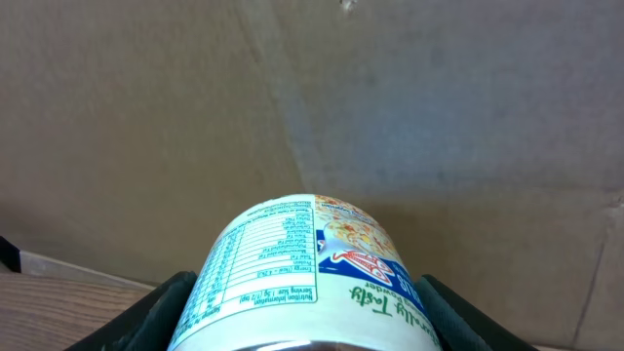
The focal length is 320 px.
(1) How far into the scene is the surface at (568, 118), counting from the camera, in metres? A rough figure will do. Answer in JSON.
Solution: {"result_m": 0.12}
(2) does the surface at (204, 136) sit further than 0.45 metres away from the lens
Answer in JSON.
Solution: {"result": false}
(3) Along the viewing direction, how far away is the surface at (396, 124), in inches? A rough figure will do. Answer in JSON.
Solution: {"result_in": 6}
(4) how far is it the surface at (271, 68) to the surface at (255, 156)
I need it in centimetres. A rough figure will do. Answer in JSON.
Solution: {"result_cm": 6}
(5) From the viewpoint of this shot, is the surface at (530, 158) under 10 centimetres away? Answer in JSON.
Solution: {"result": false}
